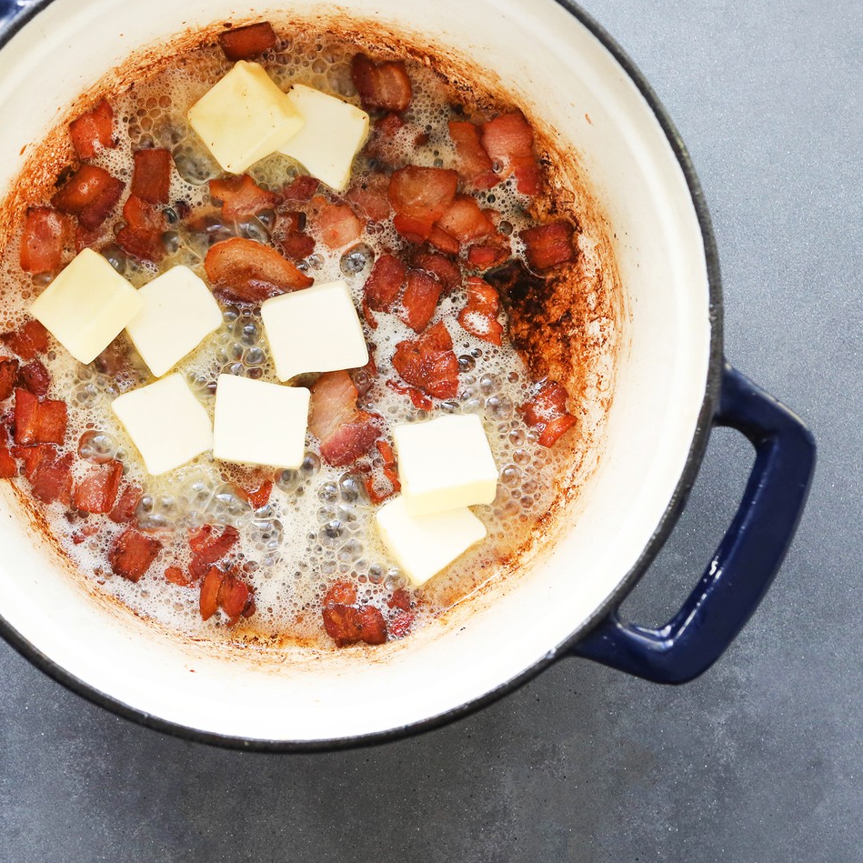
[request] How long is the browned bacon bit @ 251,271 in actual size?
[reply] About 4.0cm
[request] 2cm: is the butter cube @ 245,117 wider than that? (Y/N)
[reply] Y
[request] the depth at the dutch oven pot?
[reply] About 45.5cm
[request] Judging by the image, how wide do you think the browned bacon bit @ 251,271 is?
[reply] About 2.2cm
